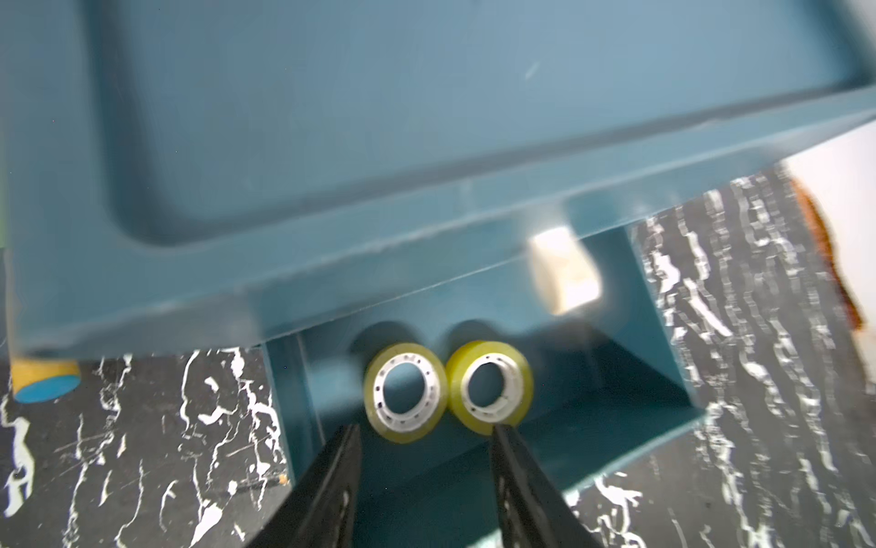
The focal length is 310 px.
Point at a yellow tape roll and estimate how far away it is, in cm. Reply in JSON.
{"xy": [506, 412], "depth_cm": 17.2}
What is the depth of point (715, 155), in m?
0.060
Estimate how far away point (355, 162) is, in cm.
4.5
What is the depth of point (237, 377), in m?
0.227
